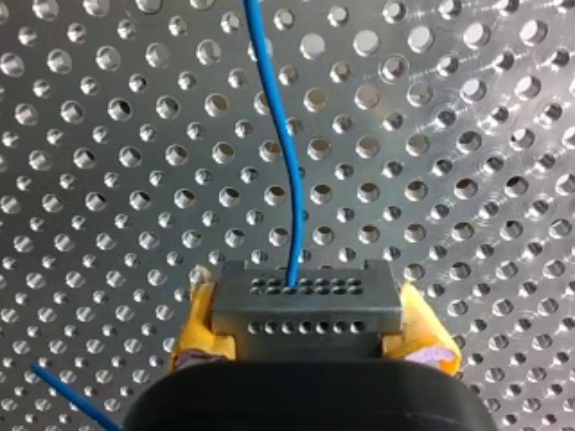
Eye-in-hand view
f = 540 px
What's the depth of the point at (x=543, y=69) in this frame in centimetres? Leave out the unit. 20.3
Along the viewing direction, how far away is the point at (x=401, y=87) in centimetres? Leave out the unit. 21.1
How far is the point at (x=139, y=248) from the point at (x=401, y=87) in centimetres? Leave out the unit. 13.7
